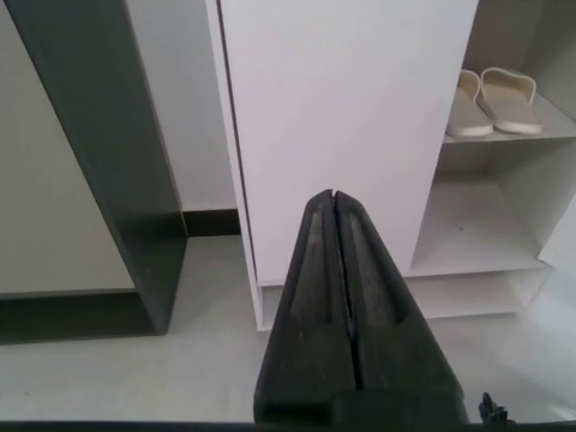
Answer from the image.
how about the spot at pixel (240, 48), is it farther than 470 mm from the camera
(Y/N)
N
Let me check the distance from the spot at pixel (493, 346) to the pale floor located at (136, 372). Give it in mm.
~589 mm
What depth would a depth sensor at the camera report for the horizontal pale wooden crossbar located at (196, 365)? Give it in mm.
can't see any horizontal pale wooden crossbar
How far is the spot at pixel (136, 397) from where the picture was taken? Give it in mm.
~600 mm
